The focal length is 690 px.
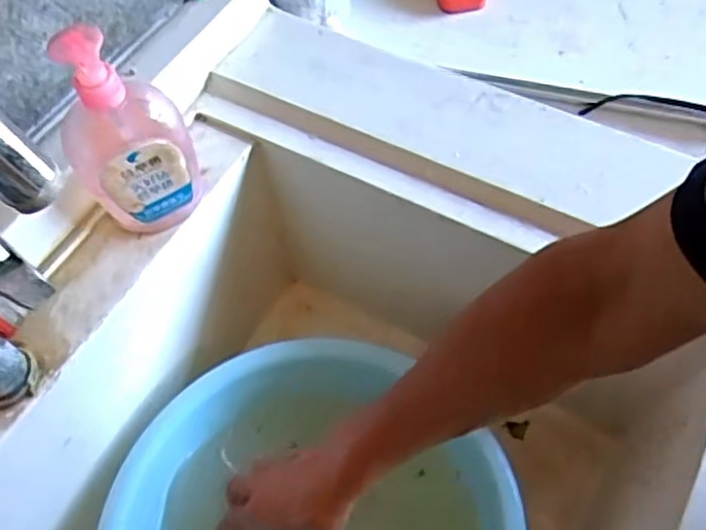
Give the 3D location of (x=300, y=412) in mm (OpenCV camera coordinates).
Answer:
(-49, 142, 677)

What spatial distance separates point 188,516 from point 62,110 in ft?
1.213

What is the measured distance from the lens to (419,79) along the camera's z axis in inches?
26.30

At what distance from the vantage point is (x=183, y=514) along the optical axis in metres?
0.629

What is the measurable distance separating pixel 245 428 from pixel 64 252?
229mm

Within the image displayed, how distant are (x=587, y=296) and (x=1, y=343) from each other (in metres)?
0.397

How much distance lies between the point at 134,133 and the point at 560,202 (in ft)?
1.129

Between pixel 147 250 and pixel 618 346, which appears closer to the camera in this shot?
pixel 618 346

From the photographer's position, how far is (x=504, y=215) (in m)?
0.570

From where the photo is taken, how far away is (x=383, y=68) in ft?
2.233

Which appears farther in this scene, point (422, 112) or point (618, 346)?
point (422, 112)

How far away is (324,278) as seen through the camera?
30.32 inches

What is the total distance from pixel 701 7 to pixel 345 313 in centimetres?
54.4

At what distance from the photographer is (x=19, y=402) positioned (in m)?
0.532

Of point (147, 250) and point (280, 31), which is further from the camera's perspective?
point (280, 31)

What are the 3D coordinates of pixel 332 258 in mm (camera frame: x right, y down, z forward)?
(-20, -7, 733)

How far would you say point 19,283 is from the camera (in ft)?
1.616

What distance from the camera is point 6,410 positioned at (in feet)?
1.738

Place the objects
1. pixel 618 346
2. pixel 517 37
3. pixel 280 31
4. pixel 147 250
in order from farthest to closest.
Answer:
1. pixel 517 37
2. pixel 280 31
3. pixel 147 250
4. pixel 618 346

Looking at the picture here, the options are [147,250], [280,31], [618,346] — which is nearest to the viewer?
[618,346]

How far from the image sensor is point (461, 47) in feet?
2.559

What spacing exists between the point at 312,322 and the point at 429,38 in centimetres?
35.0

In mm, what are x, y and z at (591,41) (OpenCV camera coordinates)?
(269, -250, 763)
